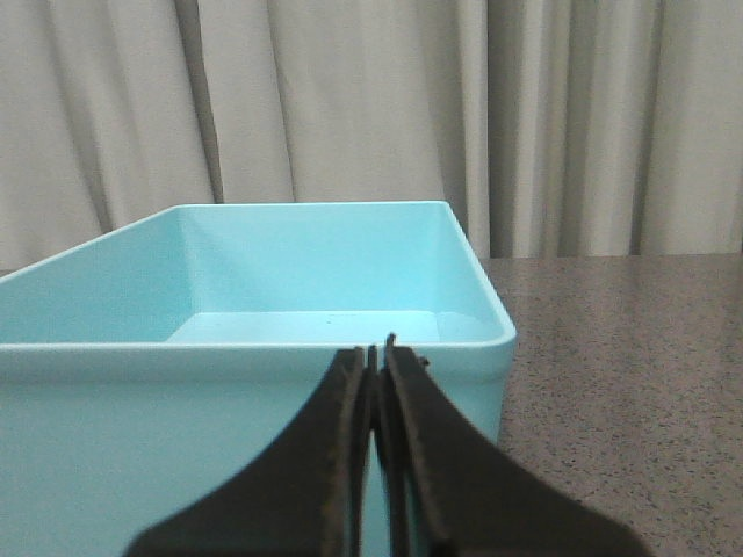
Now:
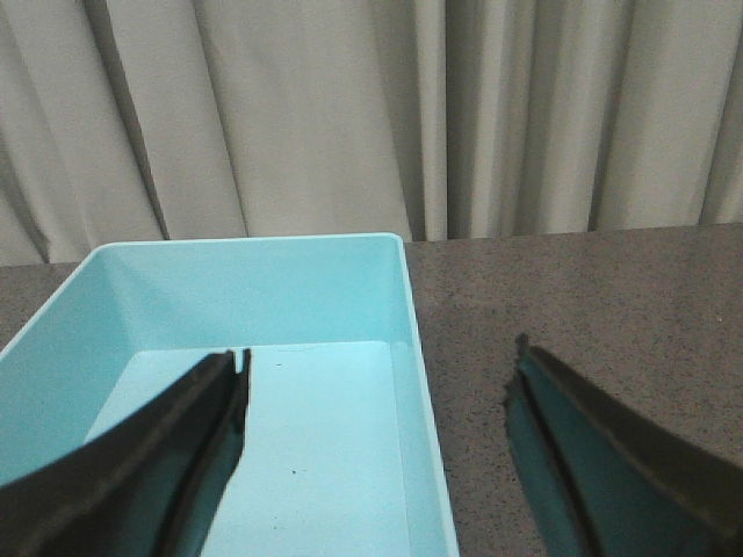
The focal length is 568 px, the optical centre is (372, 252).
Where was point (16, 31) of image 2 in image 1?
[120, 51]
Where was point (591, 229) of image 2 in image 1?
[633, 253]
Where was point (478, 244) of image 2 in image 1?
[521, 257]
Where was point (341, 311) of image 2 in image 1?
[390, 277]
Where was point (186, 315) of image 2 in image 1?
[246, 277]
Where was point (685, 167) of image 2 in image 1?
[723, 186]
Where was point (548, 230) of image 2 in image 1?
[590, 252]
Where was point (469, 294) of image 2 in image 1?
[513, 287]
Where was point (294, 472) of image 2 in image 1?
hidden
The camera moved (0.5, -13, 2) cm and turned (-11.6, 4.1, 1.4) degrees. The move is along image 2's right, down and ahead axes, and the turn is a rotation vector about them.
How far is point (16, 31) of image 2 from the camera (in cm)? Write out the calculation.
In image 1: (120, 51)
Lens distortion: small
Without the rotation = (120, 51) rotated by (11.6, -4.1, -1.4) degrees = (33, -94)
Parallax in y = -94 − 31 = -125 px
Pixels from centre = -94 − 252 = -346 px
Depth = (focal length × move down − pixels from centre × move ahead) / parallax = (568 × (-13) − (-346) × 2) / (-125) = (-7384 − (-692)) / (-125) = -6692 / (-125) = 53.5 cm
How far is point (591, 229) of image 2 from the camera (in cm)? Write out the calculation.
In image 1: (633, 253)
Lens distortion: small
Without the rotation = (633, 253) rotated by (11.6, -4.1, -1.4) degrees = (589, 132)
Parallax in y = 132 − 229 = -97 px
Pixels from centre = 132 − 252 = -120 px
Depth = (focal length × move down − pixels from centre × move ahead) / parallax = (568 × (-13) − (-120) × 2) / (-97) = (-7384 − (-240)) / (-97) = -7144 / (-97) = 73.6 cm
